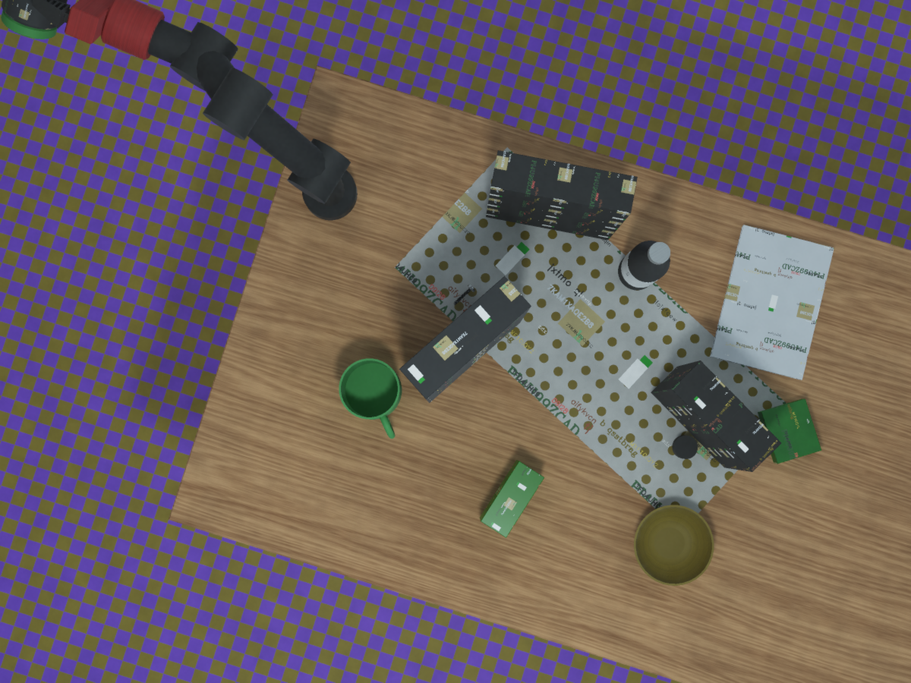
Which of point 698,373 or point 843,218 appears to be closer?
point 698,373

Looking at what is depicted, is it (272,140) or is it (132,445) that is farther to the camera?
(132,445)

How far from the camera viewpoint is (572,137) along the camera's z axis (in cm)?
297.2

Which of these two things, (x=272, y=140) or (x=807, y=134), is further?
(x=807, y=134)

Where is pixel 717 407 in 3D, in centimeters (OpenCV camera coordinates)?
(37.3, 9.5, 189.0)

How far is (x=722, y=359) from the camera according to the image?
82.31 inches

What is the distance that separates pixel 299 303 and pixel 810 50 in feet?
4.908

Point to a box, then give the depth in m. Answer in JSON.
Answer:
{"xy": [511, 498], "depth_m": 1.999}

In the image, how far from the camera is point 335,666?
2896mm

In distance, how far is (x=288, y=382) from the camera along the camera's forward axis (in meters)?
2.088

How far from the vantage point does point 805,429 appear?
2.059 metres

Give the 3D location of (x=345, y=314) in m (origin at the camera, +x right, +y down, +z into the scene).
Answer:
(-0.174, -0.043, 2.095)

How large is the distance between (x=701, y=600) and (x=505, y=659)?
0.921m

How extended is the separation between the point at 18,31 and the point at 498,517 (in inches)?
37.98

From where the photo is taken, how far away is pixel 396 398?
78.62 inches

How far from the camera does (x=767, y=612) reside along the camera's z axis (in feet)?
6.786

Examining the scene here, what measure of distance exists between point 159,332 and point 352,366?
1054mm

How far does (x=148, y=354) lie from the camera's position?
9.637 feet
